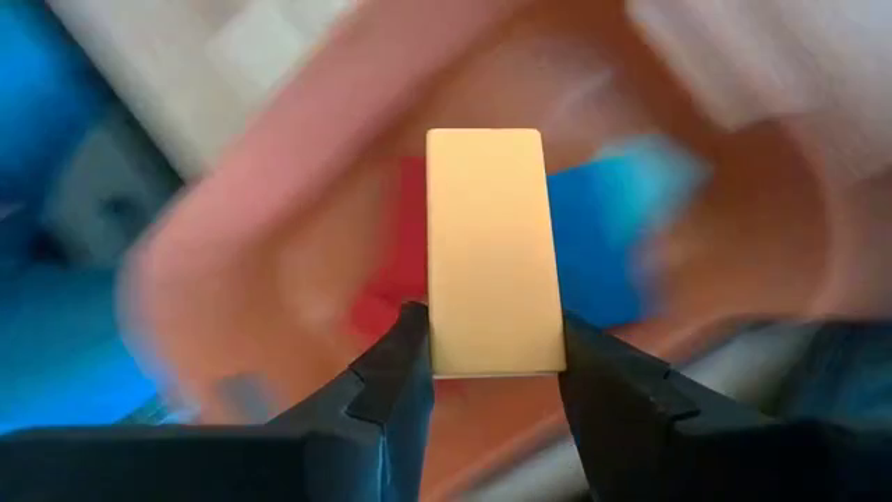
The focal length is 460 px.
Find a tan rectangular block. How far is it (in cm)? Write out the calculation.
Location: (494, 293)
Opposite edges: (428, 254), (552, 249)
Span in the image = sqrt((552 - 428)**2 + (254 - 249)**2) = 124 px
Actual span ~ 2.8 cm
Distance from the camera = focal length * actual span / span in the image = 460 * 2.8 / 124 = 10.4 cm
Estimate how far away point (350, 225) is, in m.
0.216
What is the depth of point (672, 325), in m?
0.187
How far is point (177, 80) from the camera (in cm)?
21.5
